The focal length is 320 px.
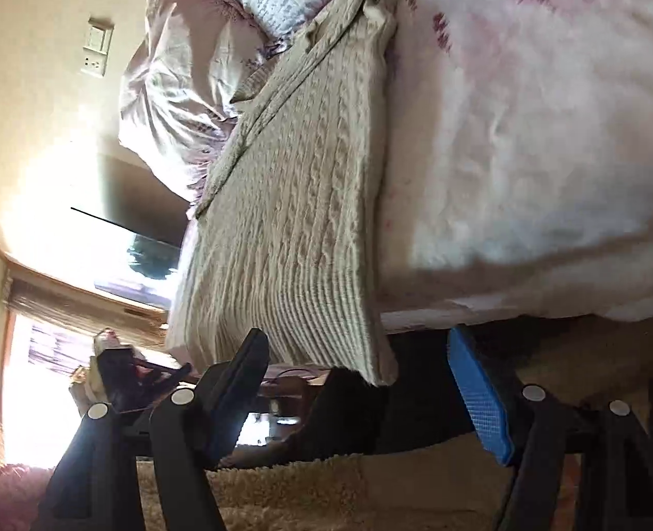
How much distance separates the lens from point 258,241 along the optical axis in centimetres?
25.4

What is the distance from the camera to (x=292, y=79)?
33.6 cm

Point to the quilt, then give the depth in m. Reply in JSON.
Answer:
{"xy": [566, 146], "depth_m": 0.071}

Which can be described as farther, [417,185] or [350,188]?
[350,188]

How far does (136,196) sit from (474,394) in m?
1.30

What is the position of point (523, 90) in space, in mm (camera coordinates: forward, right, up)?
(86, 70, 64)

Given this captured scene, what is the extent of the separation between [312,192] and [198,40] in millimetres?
464

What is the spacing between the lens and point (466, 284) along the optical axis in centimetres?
11.6

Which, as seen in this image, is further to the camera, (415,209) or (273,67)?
(273,67)

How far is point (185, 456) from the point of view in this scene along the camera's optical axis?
0.185 ft

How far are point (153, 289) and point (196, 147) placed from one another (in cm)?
259.2

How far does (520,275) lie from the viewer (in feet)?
0.33

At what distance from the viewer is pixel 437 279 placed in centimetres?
11.8

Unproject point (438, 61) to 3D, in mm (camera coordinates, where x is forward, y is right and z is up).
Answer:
(131, 55, 104)

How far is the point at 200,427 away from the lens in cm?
7.1

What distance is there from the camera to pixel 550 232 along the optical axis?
0.08m

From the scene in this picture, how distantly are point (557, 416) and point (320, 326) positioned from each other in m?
0.12

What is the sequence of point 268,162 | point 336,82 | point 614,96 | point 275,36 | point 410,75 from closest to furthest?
point 614,96 < point 410,75 < point 336,82 < point 268,162 < point 275,36
